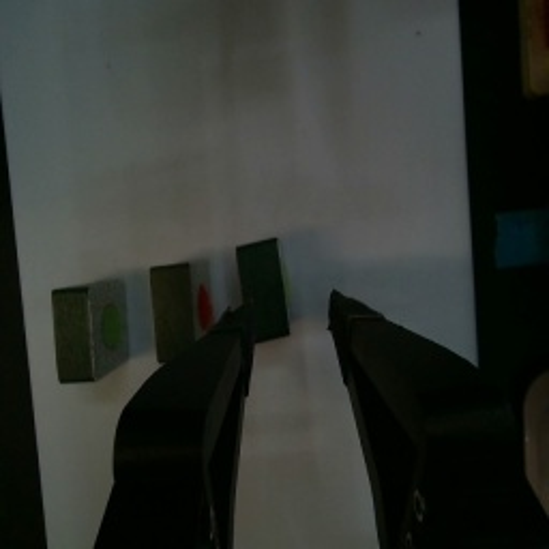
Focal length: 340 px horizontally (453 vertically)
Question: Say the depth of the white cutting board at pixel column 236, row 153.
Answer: Roughly 0.198 m

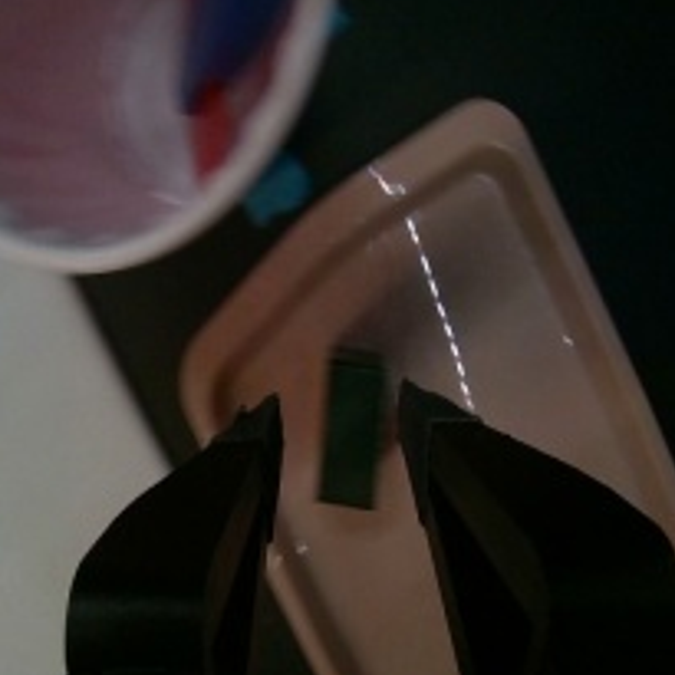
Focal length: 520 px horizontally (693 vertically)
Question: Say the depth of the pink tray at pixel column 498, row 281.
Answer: Roughly 0.199 m

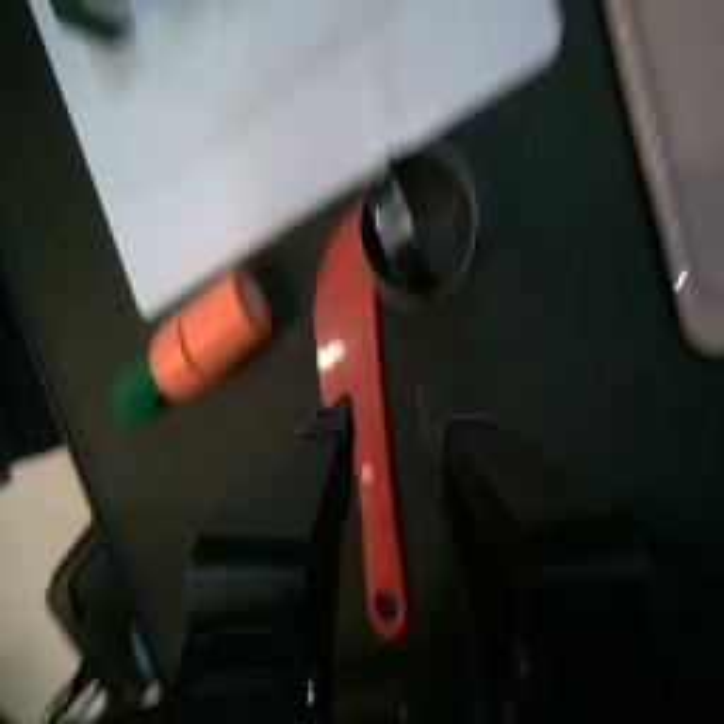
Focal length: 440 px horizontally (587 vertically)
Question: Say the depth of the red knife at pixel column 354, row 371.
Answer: Roughly 0.252 m

